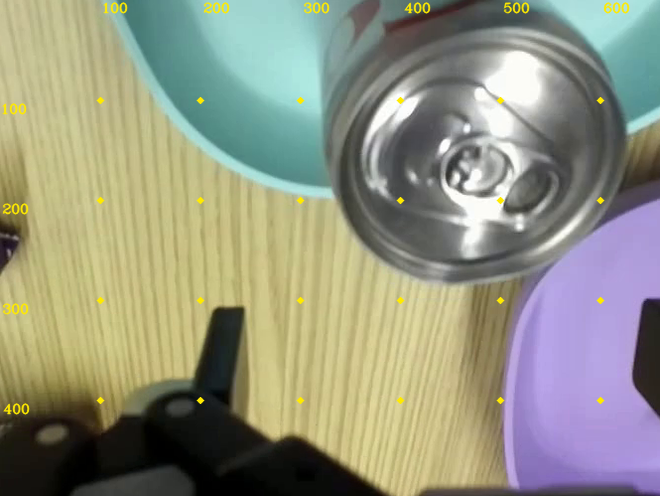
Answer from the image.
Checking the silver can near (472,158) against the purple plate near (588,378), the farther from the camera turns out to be the purple plate.
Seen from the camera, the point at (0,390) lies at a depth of 12 inches.
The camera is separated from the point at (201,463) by 4 inches.
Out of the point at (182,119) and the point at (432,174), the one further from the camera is the point at (182,119).
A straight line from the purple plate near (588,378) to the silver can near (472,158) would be 8 inches long.
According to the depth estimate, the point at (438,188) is 5 inches from the camera.
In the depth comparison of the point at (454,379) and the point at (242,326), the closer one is the point at (242,326).
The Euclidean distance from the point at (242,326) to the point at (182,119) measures 4 inches.
